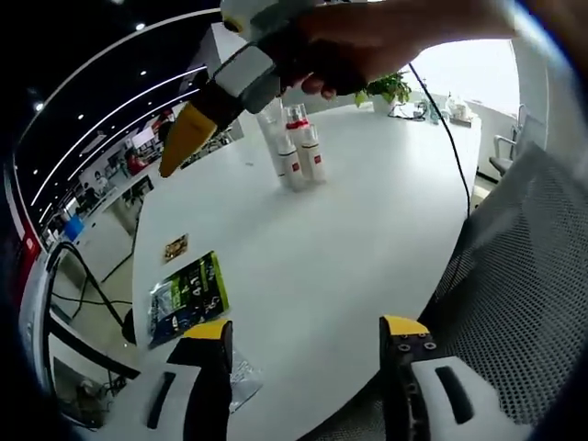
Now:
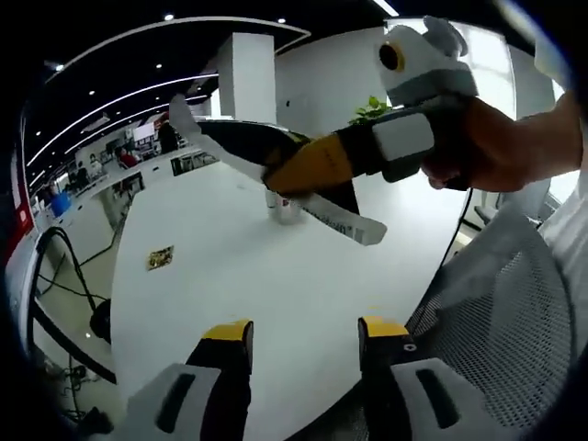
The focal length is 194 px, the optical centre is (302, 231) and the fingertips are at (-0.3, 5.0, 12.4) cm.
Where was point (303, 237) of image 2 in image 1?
[318, 201]
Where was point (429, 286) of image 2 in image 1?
[457, 242]
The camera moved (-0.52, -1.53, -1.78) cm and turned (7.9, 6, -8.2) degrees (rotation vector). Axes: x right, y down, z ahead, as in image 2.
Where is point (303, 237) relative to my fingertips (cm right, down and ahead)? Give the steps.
Match in image 1: (318, 201)
Lens distortion: small
Without the rotation = (318, 201) rotated by (-7.9, -6, 8.2) degrees = (300, 229)
Disparity in y = 229 - 237 = -8 px, too small to triangulate
Depth by eye ≈ 36.7 cm
Right of the camera = (x - centre x) · depth / focal length = (303 - 302) · 36.7 / 194 = 0.2 cm
Down from the camera = (y - centre y) · depth / focal length = (237 - 231) · 36.7 / 194 = 1.1 cm
From the fingertips = (right, down, depth) - fingertips = (0.2, 1.1, 36.7) - (-0.3, 5.0, 12.4) = (0.5, -3.9, 24.3) cm
Between the fingers? no
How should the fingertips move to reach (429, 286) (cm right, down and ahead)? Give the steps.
Match in image 1: (457, 242)
Lens distortion: too large to triangulate
Depth by eye ≈ 24.8 cm
Right of the camera ≈ 19.8 cm
Down from the camera ≈ 8.6 cm
From the fingertips = (right, down, depth) - fingertips = (19.8, 8.6, 24.8) - (-0.3, 5.0, 12.4) = (20.1, 3.6, 12.4) cm
Between the fingers? no
